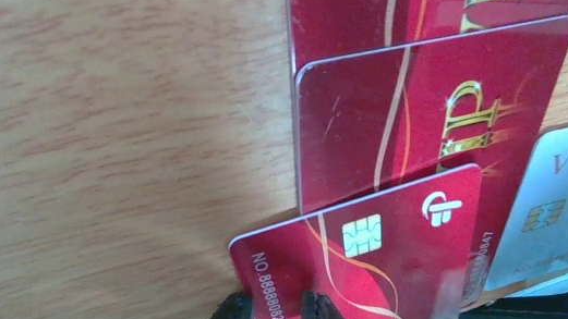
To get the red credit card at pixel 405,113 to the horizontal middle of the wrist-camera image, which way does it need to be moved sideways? left
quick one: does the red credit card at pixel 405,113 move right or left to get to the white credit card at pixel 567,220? right
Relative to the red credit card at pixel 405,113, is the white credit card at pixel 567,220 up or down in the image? down
